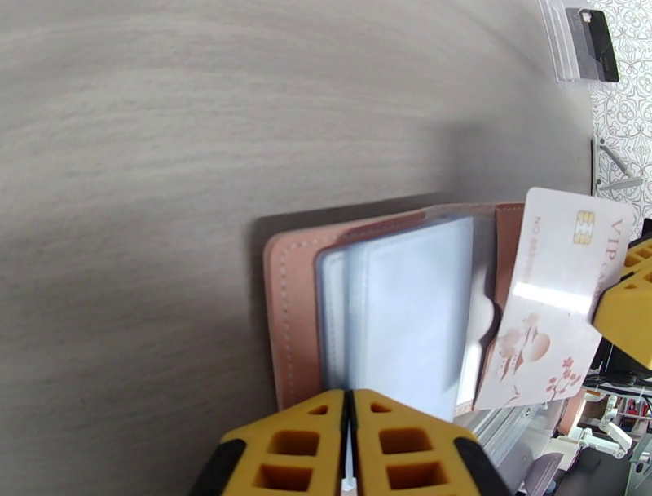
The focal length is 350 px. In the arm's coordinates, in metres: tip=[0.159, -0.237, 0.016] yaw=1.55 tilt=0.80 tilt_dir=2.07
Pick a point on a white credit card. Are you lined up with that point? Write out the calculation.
White credit card: pixel (553, 303)
Where the gripper would land if it went straight down: (325, 395)
Offset right in the image ≈ 0.062 m
Offset up in the image ≈ 0.025 m
Image right, in the arm's axes = (cos(yaw), sin(yaw)) = (cos(1.55), sin(1.55)) = (0.021, 1.000)
Image up, in the arm's axes = (-sin(yaw), cos(yaw)) = (-1.000, 0.021)
Move = offset right · image right + offset up · image up = 0.062 · (0.021, 1.000) + 0.025 · (-1.000, 0.021) = (-0.024, 0.063) m
Goal = tip + move = (0.159, -0.237) + (-0.024, 0.063) = (0.135, -0.174) m
Length of the move = √((-0.024)² + 0.063²) = 0.067 m
Lined up (within 0.02 m)? 0.067 ≥ 0.02, so no
